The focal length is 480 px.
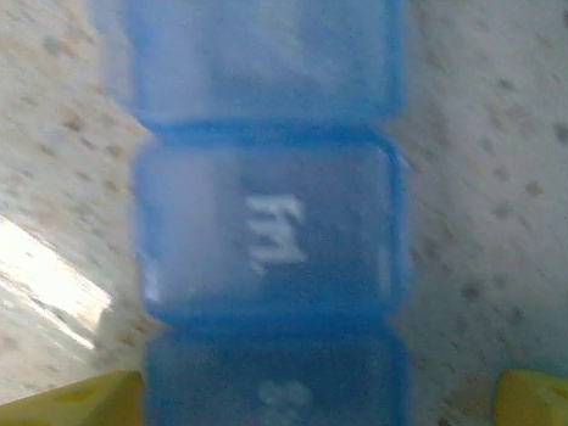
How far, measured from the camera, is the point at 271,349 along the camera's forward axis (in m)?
0.093

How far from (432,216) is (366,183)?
0.014m

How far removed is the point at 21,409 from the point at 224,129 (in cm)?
5.7

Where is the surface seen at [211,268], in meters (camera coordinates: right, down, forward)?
(-0.014, 0.011, 0.094)

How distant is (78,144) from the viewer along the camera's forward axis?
0.095 m

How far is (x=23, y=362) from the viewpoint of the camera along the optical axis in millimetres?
99

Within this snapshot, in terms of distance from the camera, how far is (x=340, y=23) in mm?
89

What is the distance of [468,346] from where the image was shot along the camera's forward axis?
0.091 m

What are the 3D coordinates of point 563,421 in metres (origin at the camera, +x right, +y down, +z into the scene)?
(0.041, 0.031, 0.067)

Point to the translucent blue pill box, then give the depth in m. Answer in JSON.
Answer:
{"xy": [268, 287], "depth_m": 0.093}

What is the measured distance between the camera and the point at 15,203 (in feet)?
0.318

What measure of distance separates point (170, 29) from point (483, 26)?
0.192 ft

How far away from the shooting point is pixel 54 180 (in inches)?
3.77

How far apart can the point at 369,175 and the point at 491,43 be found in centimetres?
3.3

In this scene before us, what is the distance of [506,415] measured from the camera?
8.6 cm

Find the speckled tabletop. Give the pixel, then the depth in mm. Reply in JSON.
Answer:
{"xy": [555, 164], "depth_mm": 87}
